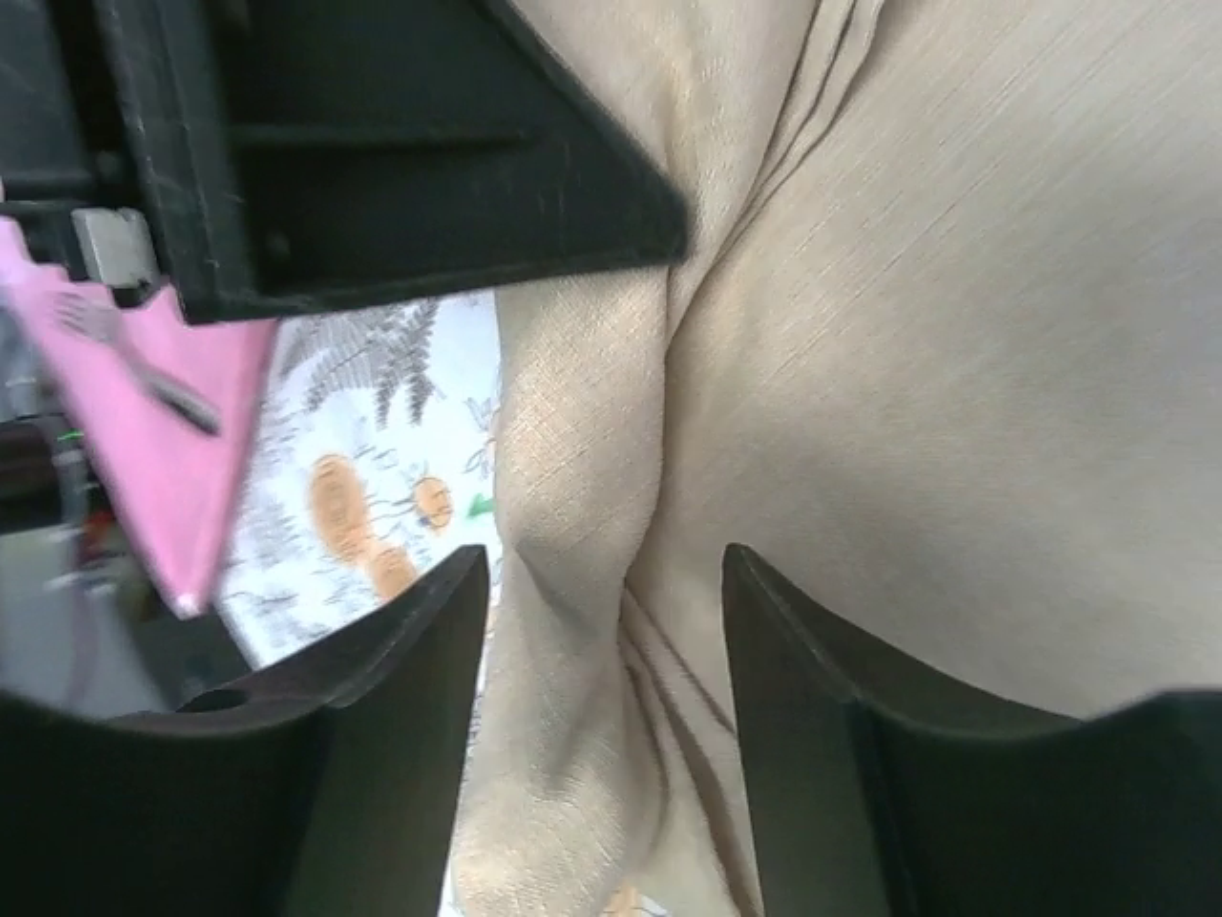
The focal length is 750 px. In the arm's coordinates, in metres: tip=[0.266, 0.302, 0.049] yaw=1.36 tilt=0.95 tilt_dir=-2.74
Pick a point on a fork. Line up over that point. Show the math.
Fork: at (90, 319)
Spot straight below the gripper: (701, 531)
Offset right in the picture: about -0.364 m
Offset up in the picture: about 0.060 m
Picture right, in the arm's axes = (cos(yaw), sin(yaw)) = (cos(1.36), sin(1.36)) = (0.209, 0.978)
Picture up, in the arm's axes = (-sin(yaw), cos(yaw)) = (-0.978, 0.209)
Move = offset right * picture right + offset up * picture up = -0.364 * (0.209, 0.978) + 0.060 * (-0.978, 0.209) = (-0.135, -0.343) m
Target = tip + move = (0.266, 0.302) + (-0.135, -0.343) = (0.131, -0.041) m
Distance to move = sqrt((-0.135)^2 + (-0.343)^2) = 0.369 m
Lined up before the move (within 0.02 m)? 0.369 >= 0.02, so no
